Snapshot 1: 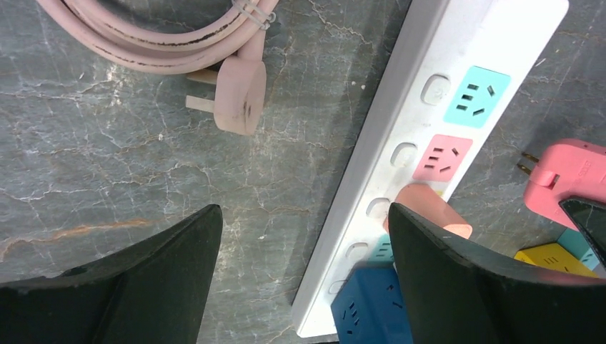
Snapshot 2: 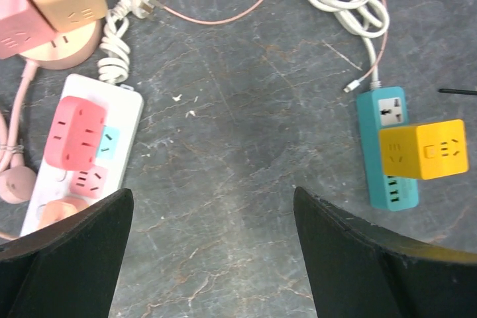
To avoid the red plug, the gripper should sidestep right.
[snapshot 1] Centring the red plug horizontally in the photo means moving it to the left.
